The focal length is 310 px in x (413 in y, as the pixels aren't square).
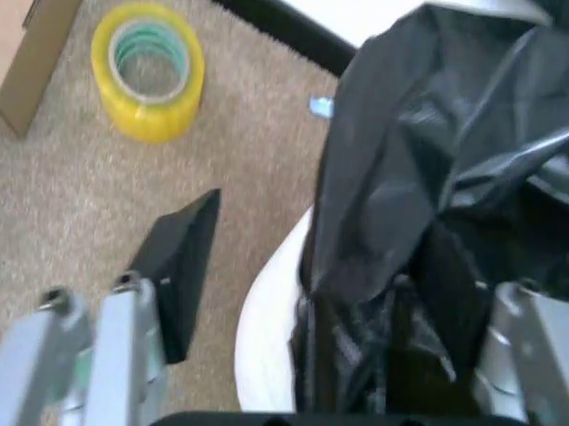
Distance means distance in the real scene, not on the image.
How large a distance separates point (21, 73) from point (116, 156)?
0.101 m

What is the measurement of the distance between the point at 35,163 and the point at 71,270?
96mm

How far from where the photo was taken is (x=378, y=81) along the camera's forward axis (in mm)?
137

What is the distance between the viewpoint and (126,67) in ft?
1.235

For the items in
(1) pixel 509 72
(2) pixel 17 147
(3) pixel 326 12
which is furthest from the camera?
(3) pixel 326 12

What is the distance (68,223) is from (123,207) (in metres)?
0.053

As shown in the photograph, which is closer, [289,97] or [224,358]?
[224,358]

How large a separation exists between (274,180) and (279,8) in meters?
0.188

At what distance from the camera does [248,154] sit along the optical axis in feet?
1.367

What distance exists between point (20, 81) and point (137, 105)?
0.107 metres

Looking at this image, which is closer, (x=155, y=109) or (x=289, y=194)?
(x=155, y=109)

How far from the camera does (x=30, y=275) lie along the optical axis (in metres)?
0.297

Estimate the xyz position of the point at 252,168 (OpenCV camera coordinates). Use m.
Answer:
(-0.043, -0.045, 0.414)

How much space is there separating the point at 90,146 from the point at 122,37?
0.102 meters

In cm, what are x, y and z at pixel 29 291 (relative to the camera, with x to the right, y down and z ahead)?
(-24.6, 5.7, 29.4)

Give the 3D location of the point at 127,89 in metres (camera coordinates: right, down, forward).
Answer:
(-0.174, -0.103, 0.339)

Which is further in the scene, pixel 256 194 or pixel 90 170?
pixel 256 194

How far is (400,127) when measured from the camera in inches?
4.96

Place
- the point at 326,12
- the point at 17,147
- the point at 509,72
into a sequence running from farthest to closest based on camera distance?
the point at 326,12 > the point at 17,147 > the point at 509,72

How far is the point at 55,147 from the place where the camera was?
1.090ft

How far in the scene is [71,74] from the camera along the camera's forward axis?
35.5 centimetres

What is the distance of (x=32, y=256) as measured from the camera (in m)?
0.301

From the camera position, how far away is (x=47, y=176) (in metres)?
0.323
